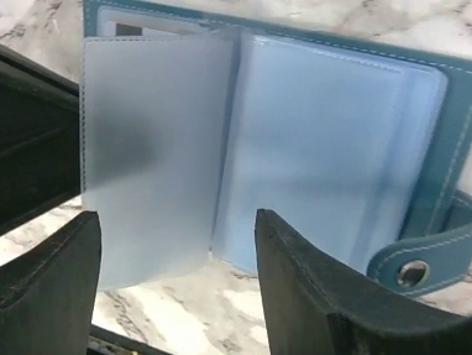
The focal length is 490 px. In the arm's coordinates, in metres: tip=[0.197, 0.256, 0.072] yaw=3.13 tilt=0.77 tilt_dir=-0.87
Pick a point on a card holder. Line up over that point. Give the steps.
Card holder: pixel (347, 134)
Going straight down, the gripper lands at: (249, 174)
Error right in the picture ≈ 0.037 m
Error up in the picture ≈ 0.021 m
Picture right, in the arm's axes = (cos(yaw), sin(yaw)) = (cos(3.13), sin(3.13)) = (-1.000, 0.012)
Picture up, in the arm's axes = (-sin(yaw), cos(yaw)) = (-0.012, -1.000)
Move = error right × picture right + error up × picture up = 0.037 × (-1.000, 0.012) + 0.021 × (-0.012, -1.000) = (-0.037, -0.021) m
Goal = tip + move = (0.197, 0.256) + (-0.037, -0.021) = (0.160, 0.235) m
Distance to move = √((-0.037)² + (-0.021)²) = 0.043 m
Lined up before the move (within 0.02 m)? 0.043 ≥ 0.02, so no
